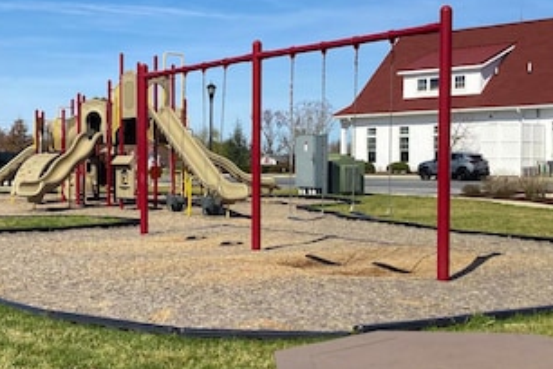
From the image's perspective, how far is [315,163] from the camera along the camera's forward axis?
26916mm

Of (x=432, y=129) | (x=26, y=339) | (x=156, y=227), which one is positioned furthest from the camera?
(x=432, y=129)

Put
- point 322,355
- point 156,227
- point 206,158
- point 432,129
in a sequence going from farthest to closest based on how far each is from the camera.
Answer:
1. point 432,129
2. point 206,158
3. point 156,227
4. point 322,355

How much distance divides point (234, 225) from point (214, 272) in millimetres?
6647

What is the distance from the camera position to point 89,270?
9.85 metres

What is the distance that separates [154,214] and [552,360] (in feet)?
54.6

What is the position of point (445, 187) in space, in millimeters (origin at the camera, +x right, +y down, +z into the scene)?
(1904, 33, 9268)

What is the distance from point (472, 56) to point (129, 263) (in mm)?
37007

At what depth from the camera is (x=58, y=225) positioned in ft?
53.6

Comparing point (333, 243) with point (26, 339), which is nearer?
point (26, 339)

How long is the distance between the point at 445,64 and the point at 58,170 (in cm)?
1402

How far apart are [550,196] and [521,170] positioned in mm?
13912

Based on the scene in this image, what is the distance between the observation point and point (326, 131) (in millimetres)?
25258

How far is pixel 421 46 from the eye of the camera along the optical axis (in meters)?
48.6

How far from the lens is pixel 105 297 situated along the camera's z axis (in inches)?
313

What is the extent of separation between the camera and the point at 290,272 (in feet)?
32.3

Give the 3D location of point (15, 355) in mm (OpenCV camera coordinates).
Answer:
(-1814, 1187, 5521)

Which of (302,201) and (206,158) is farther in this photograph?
(302,201)

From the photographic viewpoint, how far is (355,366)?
9.18 feet

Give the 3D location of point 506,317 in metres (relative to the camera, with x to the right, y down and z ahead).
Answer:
(1.98, 1.15, 7.07)

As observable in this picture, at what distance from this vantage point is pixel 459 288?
8907 millimetres

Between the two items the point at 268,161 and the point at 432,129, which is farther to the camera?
the point at 268,161

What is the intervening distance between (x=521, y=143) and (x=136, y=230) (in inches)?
1165
